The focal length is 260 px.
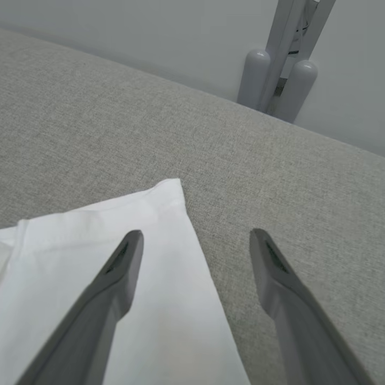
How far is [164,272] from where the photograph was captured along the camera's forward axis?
4.85 inches

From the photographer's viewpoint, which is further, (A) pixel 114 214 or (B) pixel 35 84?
(B) pixel 35 84

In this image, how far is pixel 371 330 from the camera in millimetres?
114

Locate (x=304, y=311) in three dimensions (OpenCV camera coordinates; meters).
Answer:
(0.029, 0.031, 0.067)

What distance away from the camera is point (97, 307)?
6.8cm

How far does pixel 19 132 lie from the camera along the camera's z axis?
0.553ft

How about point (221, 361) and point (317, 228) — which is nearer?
point (221, 361)

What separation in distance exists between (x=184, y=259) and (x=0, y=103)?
169 mm

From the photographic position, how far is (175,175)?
0.504 ft

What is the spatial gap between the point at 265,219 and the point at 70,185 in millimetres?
110

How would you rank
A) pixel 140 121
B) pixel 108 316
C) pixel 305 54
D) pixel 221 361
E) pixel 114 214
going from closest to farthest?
1. pixel 108 316
2. pixel 221 361
3. pixel 114 214
4. pixel 140 121
5. pixel 305 54

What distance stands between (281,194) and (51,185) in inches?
5.16

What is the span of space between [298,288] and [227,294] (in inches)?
2.09

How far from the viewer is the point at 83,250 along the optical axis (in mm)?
128

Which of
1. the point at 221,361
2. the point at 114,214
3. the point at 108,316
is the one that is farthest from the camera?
the point at 114,214

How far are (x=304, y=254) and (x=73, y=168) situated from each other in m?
0.137

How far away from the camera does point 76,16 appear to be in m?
0.511

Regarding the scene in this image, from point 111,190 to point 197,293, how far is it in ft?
0.238

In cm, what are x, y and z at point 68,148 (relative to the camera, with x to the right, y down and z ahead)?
(-7.6, -2.7, 16.2)

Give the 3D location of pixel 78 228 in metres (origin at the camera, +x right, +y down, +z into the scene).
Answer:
(-0.058, 0.018, 0.131)

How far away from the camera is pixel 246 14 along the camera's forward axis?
384 mm

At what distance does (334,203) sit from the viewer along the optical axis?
150 millimetres

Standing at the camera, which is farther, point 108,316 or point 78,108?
point 78,108
